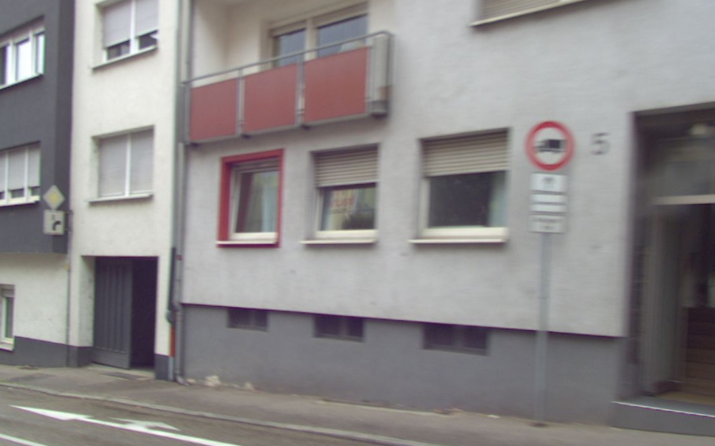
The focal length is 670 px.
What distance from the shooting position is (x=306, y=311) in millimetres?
10404

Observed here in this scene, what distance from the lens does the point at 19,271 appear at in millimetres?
15636

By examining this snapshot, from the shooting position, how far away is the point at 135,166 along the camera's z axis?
13582mm

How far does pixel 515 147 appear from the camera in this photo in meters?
8.72

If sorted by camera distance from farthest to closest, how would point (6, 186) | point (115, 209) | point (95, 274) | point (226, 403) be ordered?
point (6, 186) → point (95, 274) → point (115, 209) → point (226, 403)

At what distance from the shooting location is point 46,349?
14.6 m

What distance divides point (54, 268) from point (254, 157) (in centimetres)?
648

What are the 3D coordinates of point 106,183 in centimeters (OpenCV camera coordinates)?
(-544, -84, 1418)

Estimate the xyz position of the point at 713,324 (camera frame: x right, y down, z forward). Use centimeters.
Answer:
(520, 149, 1045)

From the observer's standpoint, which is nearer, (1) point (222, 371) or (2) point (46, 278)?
(1) point (222, 371)

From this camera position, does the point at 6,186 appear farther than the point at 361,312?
Yes

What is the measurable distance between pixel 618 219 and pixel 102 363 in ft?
35.5

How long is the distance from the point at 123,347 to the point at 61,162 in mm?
4320

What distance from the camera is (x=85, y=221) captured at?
14.1m

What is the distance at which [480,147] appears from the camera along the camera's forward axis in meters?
9.23

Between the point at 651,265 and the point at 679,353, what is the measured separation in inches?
61.4

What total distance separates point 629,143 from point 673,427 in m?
3.05

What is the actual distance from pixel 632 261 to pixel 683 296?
184 cm

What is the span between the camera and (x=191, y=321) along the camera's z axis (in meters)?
12.1

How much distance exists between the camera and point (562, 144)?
26.9ft

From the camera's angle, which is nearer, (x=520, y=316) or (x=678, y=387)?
(x=520, y=316)

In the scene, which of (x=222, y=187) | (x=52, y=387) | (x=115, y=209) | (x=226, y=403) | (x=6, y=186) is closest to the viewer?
(x=226, y=403)

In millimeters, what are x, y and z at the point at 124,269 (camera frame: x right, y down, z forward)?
(-4932, 952, 13796)
